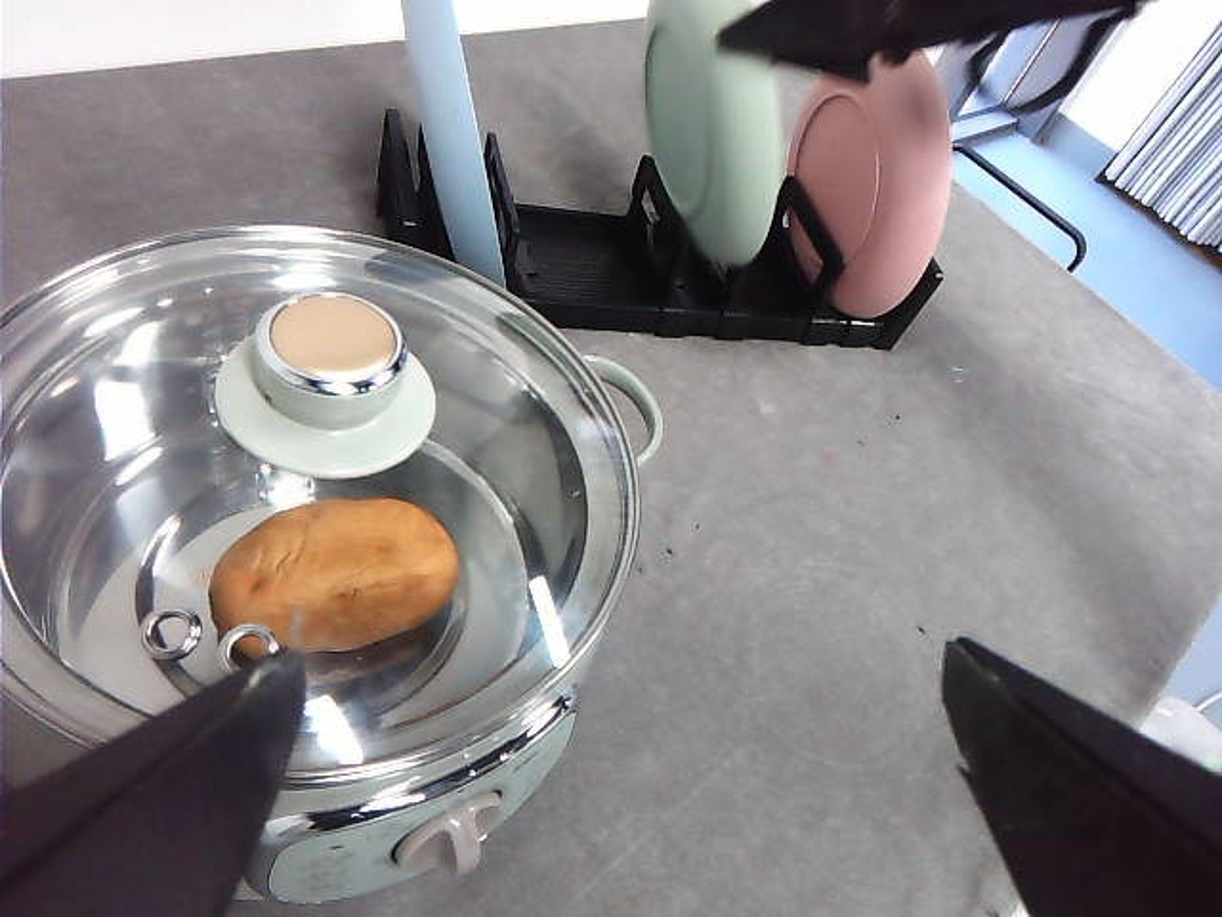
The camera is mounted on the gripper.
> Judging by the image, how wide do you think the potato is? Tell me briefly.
Approximately 2.4 inches.
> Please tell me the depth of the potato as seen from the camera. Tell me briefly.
The depth is 13.2 inches.
